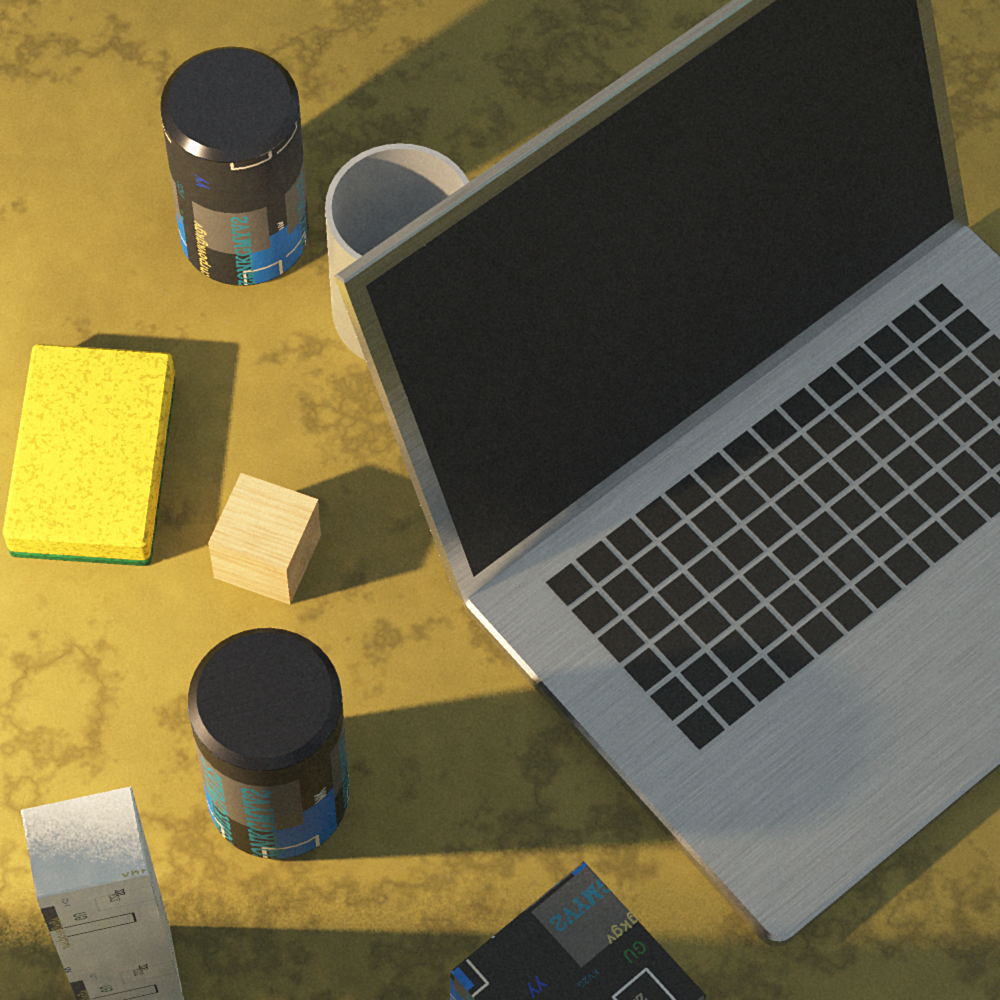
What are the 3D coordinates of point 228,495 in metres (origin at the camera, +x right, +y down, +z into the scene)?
(-0.133, -0.002, 1.384)

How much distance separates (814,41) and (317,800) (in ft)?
1.376

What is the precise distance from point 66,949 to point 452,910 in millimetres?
202

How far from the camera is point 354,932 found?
4.223 feet

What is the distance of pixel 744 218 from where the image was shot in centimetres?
134.3

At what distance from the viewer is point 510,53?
150.4 cm

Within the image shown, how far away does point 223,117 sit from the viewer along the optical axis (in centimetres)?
133.7

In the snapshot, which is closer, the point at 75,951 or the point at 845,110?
the point at 75,951

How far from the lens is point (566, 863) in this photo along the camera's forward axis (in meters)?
1.304

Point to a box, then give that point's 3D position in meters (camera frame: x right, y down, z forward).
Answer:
(102, 897), at (-0.158, 0.158, 1.121)

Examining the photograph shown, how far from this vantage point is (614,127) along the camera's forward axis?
126.3 centimetres

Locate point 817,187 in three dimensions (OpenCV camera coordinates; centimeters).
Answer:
(15.3, -15.1, 136.5)

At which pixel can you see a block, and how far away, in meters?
(265, 538), 1.331 meters

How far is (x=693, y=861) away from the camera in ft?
4.265

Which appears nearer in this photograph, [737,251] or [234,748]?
[234,748]

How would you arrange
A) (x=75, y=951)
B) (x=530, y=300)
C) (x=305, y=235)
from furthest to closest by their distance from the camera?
(x=305, y=235)
(x=530, y=300)
(x=75, y=951)

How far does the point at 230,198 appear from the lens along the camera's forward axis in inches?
53.51

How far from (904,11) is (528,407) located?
263mm

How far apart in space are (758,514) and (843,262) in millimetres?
136
